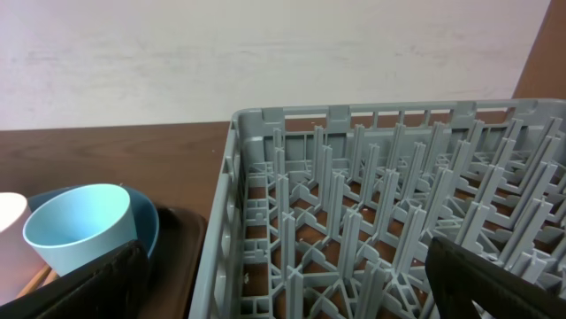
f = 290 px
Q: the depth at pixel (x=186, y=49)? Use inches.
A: About 21.3in.
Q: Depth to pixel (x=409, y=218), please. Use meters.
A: About 0.250m.
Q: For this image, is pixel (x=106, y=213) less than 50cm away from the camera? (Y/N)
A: Y.
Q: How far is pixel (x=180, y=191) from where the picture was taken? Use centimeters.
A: About 40.9cm.
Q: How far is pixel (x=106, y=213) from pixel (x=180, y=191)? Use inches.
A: About 5.6in.
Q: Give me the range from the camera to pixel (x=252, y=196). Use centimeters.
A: About 38.8cm.
